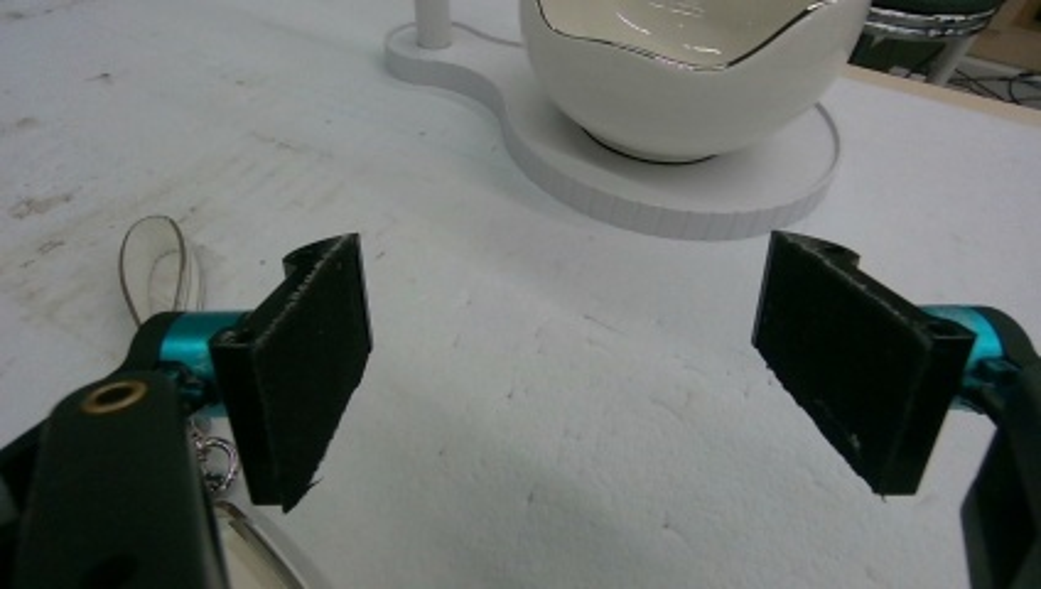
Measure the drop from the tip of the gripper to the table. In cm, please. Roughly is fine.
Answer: 6 centimeters
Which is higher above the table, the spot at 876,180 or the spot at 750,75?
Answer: The spot at 750,75
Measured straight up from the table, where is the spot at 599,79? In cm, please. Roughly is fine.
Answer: 5 centimeters
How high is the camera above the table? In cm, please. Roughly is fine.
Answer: 14 centimeters
